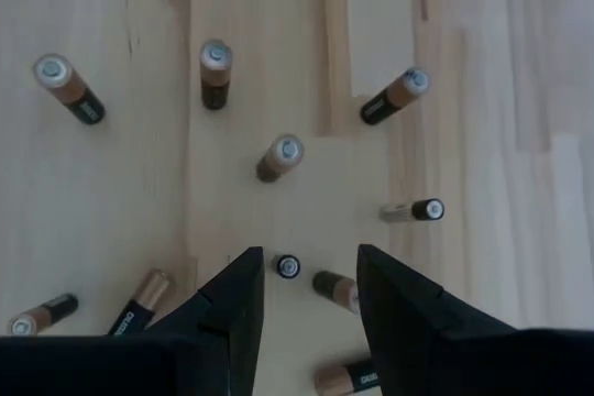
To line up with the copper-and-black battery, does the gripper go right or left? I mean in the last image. left
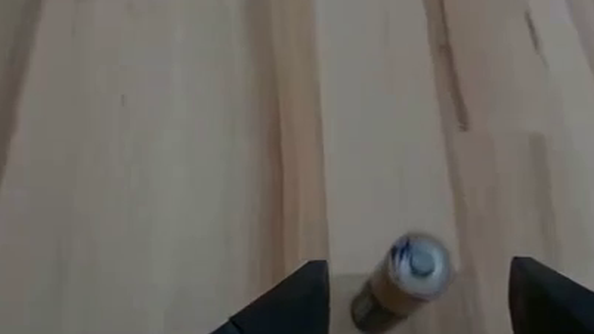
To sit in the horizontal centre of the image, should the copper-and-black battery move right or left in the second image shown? left
